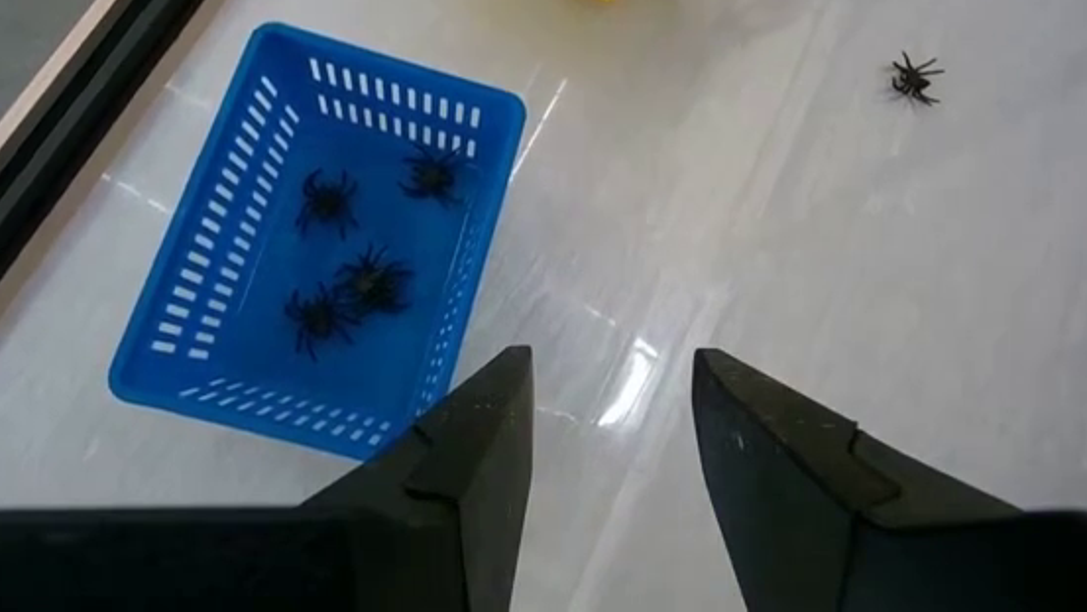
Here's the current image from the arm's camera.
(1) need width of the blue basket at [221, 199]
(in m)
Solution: Roughly 0.11m.
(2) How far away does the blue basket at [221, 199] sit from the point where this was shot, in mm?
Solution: Roughly 252mm.
